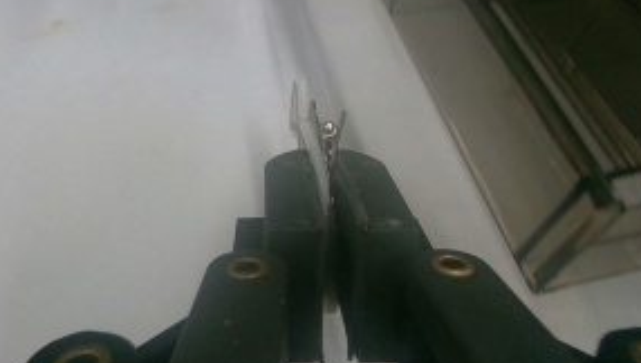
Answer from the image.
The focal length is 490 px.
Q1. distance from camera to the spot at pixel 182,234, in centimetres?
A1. 12.8 cm

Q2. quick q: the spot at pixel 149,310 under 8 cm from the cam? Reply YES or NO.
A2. NO

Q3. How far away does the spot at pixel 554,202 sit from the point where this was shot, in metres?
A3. 0.079 m

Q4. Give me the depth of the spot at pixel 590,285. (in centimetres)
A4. 13.0 cm

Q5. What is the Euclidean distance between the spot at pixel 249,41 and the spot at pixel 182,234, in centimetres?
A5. 7.8 cm

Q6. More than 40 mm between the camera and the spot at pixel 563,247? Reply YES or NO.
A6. YES

